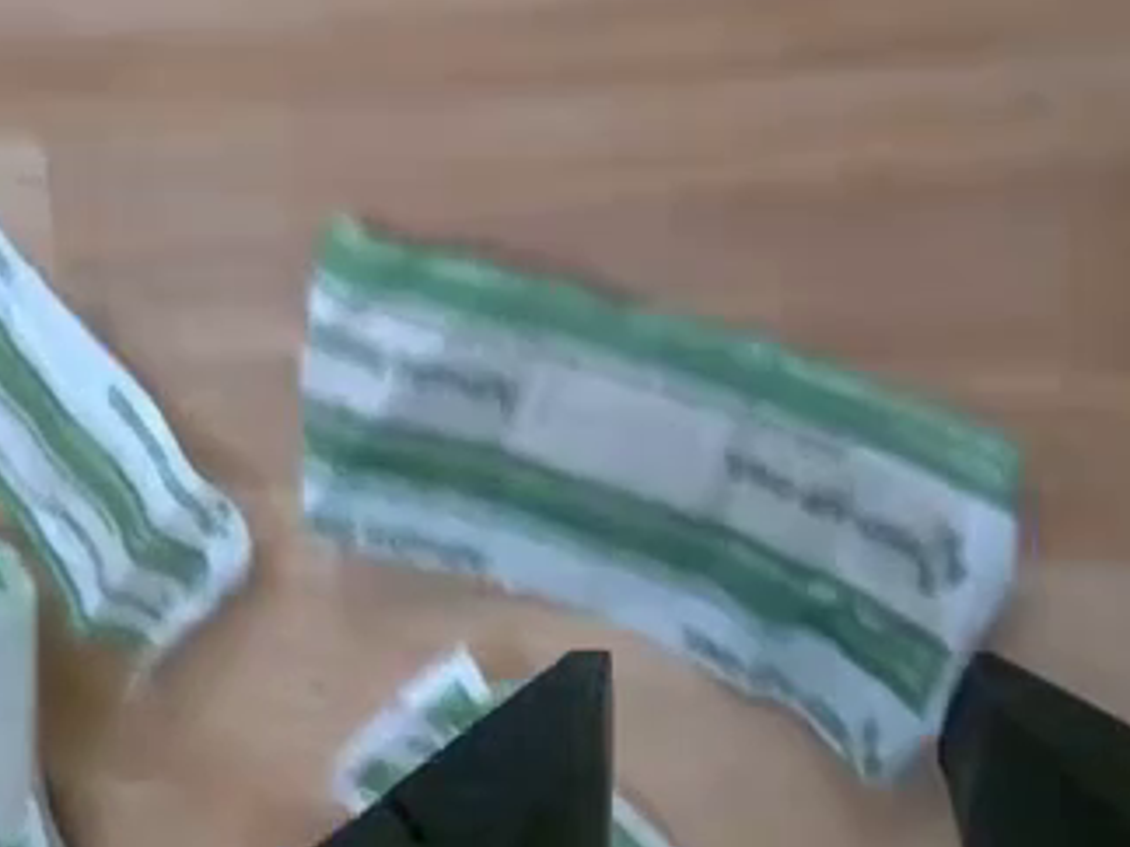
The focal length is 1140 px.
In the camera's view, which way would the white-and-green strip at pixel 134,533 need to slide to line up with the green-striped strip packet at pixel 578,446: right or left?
right
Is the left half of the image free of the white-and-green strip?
no
